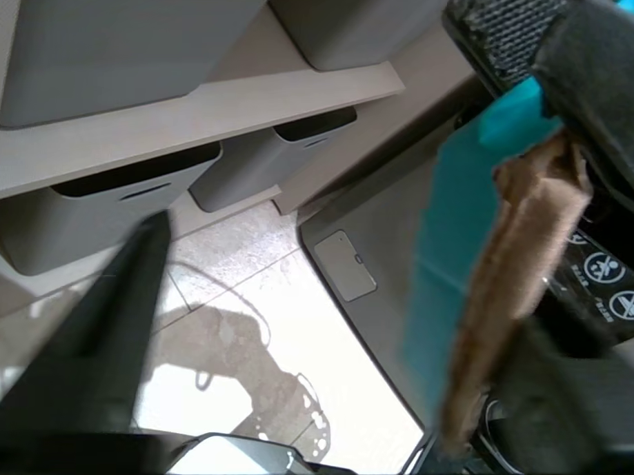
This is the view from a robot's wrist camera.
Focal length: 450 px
From the viewpoint of this photo, the spot at pixel 134,155 is 433 mm away.
The real-world distance between the spot at pixel 7,23 and the spot at pixel 410,68 is approximately 735 mm.
The range from the camera to the spot at pixel 7,23 is 182 mm.
The distance separating the spot at pixel 308,233 and the spot at pixel 303,106 is roughly 491 mm.
